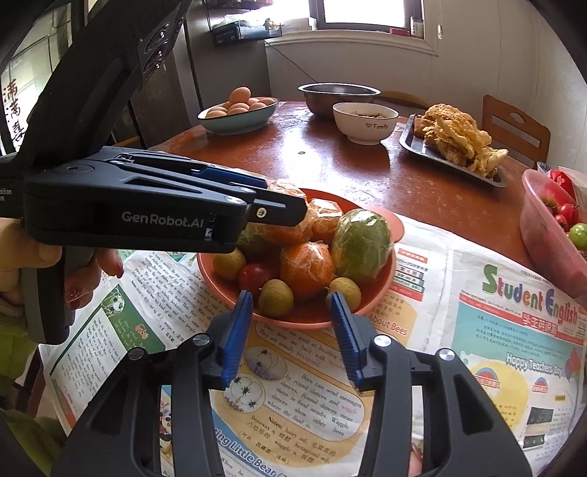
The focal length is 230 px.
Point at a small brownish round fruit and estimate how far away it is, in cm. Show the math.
Position in the image: (229, 265)
Opposite edges: (214, 270), (246, 261)
Apparent size = √((246 − 214)² + (270 − 261)²) = 33 px
Physical size ≈ 2.5 cm
Distance = focal length × physical size / apparent size = 230 × 2.5 / 33 = 17.4 cm
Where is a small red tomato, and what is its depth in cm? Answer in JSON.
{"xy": [253, 275], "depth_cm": 15.2}
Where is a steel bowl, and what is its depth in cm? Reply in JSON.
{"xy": [323, 97], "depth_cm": 38.2}
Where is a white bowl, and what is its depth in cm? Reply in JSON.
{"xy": [367, 131], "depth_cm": 30.7}
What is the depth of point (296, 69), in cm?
96.1
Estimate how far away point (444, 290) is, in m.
0.152
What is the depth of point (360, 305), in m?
0.133
